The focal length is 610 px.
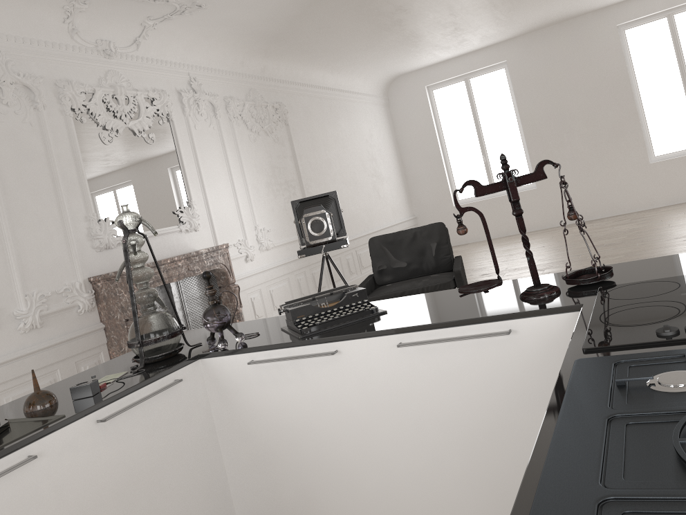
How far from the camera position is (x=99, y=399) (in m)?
2.06

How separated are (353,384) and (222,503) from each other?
765 mm

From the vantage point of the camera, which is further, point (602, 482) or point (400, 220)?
point (400, 220)

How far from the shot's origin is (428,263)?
6040 mm

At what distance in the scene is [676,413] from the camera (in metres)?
0.97

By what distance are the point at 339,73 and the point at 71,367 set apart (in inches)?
288

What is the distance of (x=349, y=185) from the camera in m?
10.7

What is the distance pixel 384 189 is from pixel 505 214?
2587 millimetres

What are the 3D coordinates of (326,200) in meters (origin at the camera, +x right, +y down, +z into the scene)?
(-0.18, -0.60, 6.41)

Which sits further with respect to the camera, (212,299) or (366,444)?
(212,299)

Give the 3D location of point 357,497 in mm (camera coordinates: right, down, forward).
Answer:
(50, 844, 2244)

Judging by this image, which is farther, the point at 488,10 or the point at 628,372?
the point at 488,10

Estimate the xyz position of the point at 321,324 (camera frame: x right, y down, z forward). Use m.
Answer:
(-0.08, 0.25, 2.32)

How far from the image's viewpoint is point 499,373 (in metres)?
1.93

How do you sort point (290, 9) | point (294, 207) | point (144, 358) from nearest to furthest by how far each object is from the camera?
point (144, 358) → point (294, 207) → point (290, 9)

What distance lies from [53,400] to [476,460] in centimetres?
145

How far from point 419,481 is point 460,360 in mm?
460

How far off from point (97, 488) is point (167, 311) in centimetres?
471

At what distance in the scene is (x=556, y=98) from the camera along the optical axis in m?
11.7

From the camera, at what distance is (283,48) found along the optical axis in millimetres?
8739

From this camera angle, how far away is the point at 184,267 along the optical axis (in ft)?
19.9

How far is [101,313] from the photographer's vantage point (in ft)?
18.4

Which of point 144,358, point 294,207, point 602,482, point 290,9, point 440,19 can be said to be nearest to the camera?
point 602,482
